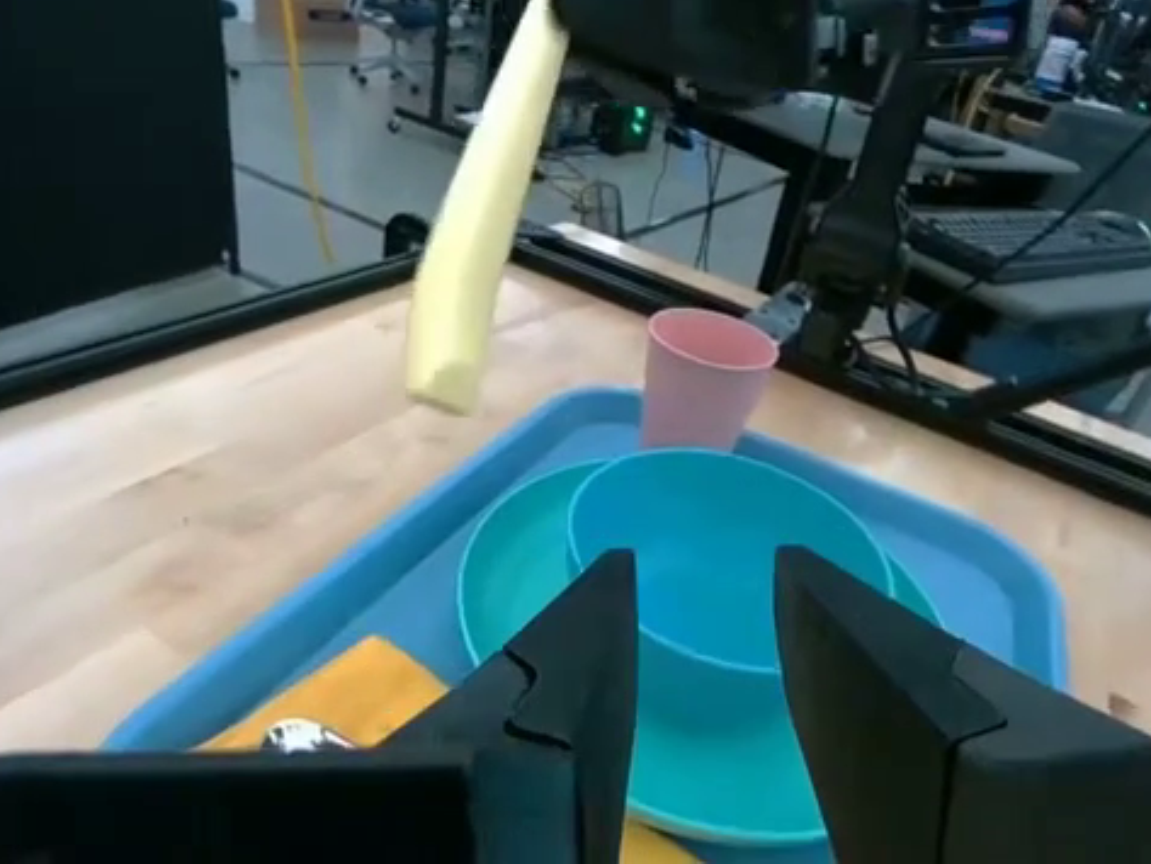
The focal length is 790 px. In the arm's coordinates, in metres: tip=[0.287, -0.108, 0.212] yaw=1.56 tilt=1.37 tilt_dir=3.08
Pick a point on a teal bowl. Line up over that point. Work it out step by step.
Teal bowl: at (717, 561)
Spot straight below the gripper: below the picture
Gap right in the picture ≈ 0.090 m
Gap up in the picture ≈ 0.244 m
Picture right, in the arm's axes = (cos(yaw), sin(yaw)) = (cos(1.56), sin(1.56)) = (0.011, 1.000)
Picture up, in the arm's axes = (-sin(yaw), cos(yaw)) = (-1.000, 0.011)
Move = gap right × picture right + gap up × picture up = 0.090 × (0.011, 1.000) + 0.244 × (-1.000, 0.011) = (-0.243, 0.093) m
Target = tip + move = (0.287, -0.108) + (-0.243, 0.093) = (0.044, -0.015) m
Distance to move = √((-0.243)² + 0.093²) = 0.260 m
Lined up already (within 0.02 m)? 0.260 ≥ 0.02, so no
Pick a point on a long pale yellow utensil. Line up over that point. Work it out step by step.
Long pale yellow utensil: at (479, 212)
Spot straight below the gripper: below the picture
Gap right in the picture ≈ -0.046 m
Gap up in the picture ≈ 0.079 m
Picture right, in the arm's axes = (cos(yaw), sin(yaw)) = (cos(1.56), sin(1.56)) = (0.011, 1.000)
Picture up, in the arm's axes = (-sin(yaw), cos(yaw)) = (-1.000, 0.011)
Move = gap right × picture right + gap up × picture up = -0.046 × (0.011, 1.000) + 0.079 × (-1.000, 0.011) = (-0.080, -0.045) m
Target = tip + move = (0.287, -0.108) + (-0.080, -0.045) = (0.207, -0.153) m
Distance to move = √((-0.080)² + (-0.045)²) = 0.092 m
Lined up already (within 0.02 m)? 0.092 ≥ 0.02, so no
